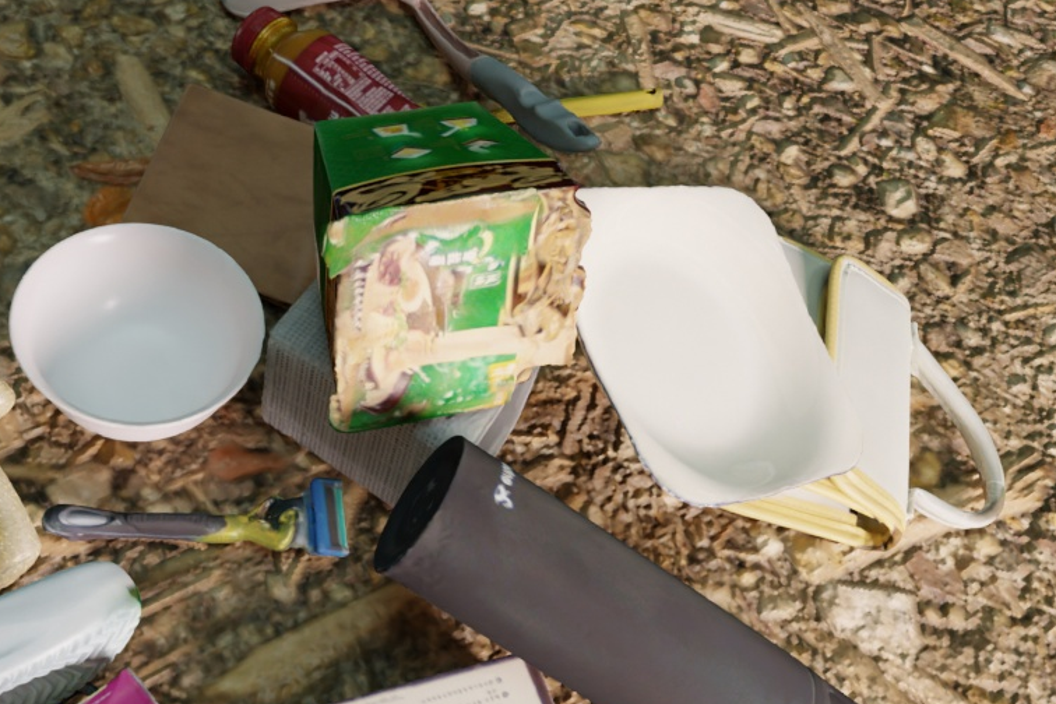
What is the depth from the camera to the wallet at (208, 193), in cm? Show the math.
Edges: (136, 184), (316, 274)
Physical size across the line of sight: about 11.1 cm
Size in the image = sqrt((316 - 136)^2 + (274 - 184)^2) = 201 px
Focal length: about 1280 px
Distance from the camera = focal length * physical size / size in the image = 1280 * 11.1 / 201 = 70.7 cm
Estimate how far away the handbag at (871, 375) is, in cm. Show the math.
Edges: (866, 265), (808, 534)
Physical size across the line of sight: about 15.2 cm
Size in the image = sqrt((866 - 808)^2 + (534 - 265)^2) = 275 px
Distance from the camera = focal length * physical size / size in the image = 1280 * 15.2 / 275 = 70.7 cm
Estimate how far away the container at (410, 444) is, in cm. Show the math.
Edges: (268, 339), (507, 439)
Physical size across the line of sight: about 12.8 cm
Size in the image = sqrt((507 - 268)^2 + (439 - 339)^2) = 259 px
Distance from the camera = focal length * physical size / size in the image = 1280 * 12.8 / 259 = 63.3 cm
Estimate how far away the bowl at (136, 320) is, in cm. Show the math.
Edges: (8, 332), (265, 332)
Physical size across the line of sight: about 12.6 cm
Size in the image = 265 - 8 = 257 px
Distance from the camera = focal length * physical size / size in the image = 1280 * 12.6 / 257 = 62.8 cm
